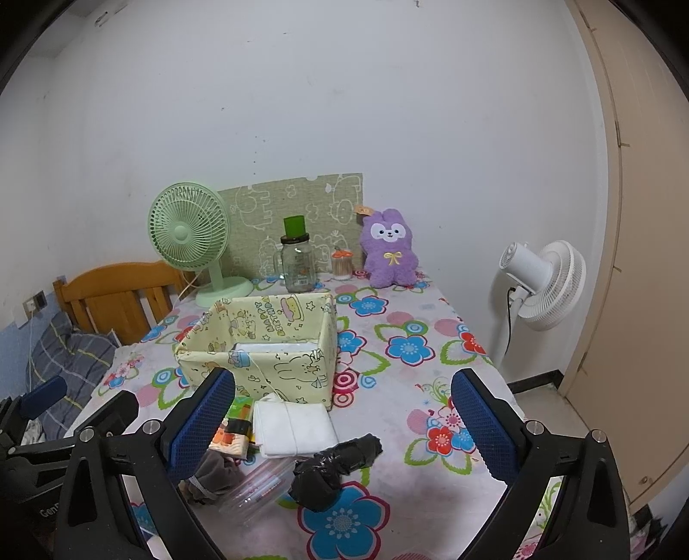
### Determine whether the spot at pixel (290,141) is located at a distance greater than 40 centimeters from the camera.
yes

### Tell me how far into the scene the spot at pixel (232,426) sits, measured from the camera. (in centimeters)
23.8 centimeters

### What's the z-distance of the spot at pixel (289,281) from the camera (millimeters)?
639 millimeters

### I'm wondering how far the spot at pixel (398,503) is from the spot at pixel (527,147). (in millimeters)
979 millimeters

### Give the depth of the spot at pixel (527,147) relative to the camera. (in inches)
24.2 inches

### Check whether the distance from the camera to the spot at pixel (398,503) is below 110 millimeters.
no

